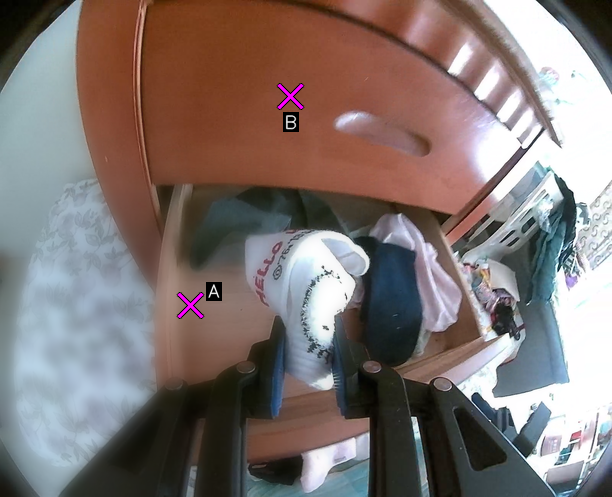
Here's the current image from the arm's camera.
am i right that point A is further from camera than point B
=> Yes
